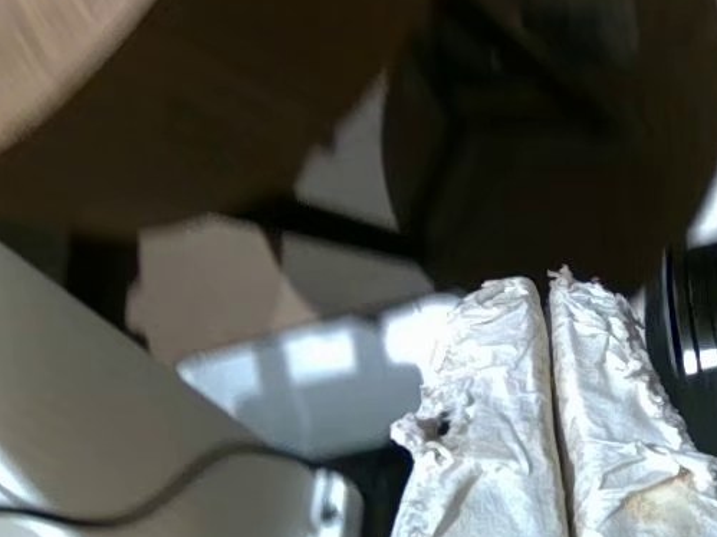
Input: From this vantage point, how far off is point x=95, y=272, in m?
Output: around 1.096 m
Input: distance camera point x=180, y=78
I need it in m.
Output: around 0.377 m
Input: Tell me the distance from the camera to point x=193, y=208. I need it in m.
Output: around 0.476 m
Input: Check whether the distance from the camera to point x=615, y=174 is below 0.4 m. Answer yes or no.
Output: no
Input: I want to know how far point x=5, y=65 is from the camera. I need it in m.
Output: around 0.379 m
Input: Depth to point x=36, y=6, please. I need it in m.
Output: around 0.371 m
